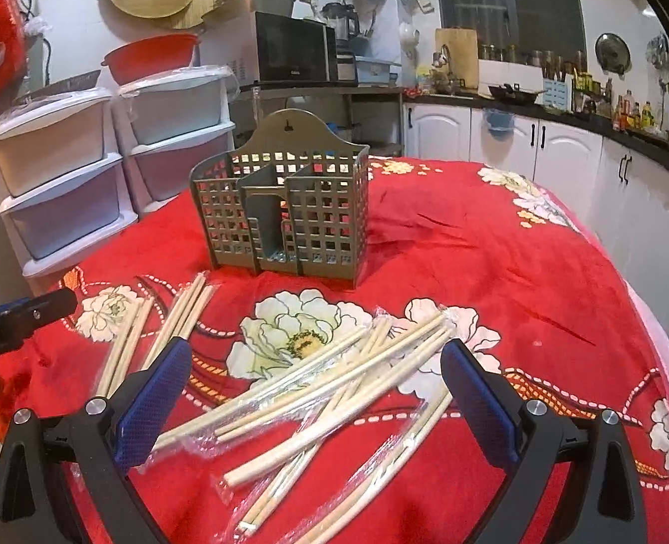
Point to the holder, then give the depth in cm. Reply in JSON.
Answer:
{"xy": [284, 218], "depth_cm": 30.3}

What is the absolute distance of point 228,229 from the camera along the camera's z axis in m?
0.311

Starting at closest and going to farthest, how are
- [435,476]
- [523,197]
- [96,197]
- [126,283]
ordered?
[435,476]
[126,283]
[523,197]
[96,197]

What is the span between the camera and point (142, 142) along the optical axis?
2.043ft

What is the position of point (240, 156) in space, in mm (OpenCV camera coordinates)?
(-112, -137, 335)

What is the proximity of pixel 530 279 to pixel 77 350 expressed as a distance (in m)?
0.469

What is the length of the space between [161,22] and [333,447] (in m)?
1.296

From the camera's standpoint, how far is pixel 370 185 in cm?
51.9

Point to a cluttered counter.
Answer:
[604,126]

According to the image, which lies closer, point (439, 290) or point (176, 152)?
point (439, 290)

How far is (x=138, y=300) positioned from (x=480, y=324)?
34.3cm

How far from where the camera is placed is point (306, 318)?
0.260 meters

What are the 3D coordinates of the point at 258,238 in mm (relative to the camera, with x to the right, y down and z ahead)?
(-78, -34, 307)

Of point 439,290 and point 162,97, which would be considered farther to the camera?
point 162,97

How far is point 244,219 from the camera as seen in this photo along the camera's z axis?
0.296 metres

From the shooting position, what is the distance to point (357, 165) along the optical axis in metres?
0.249

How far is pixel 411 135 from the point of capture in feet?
5.671

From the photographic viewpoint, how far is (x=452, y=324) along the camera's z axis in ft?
0.789

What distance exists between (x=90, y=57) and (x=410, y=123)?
1712mm
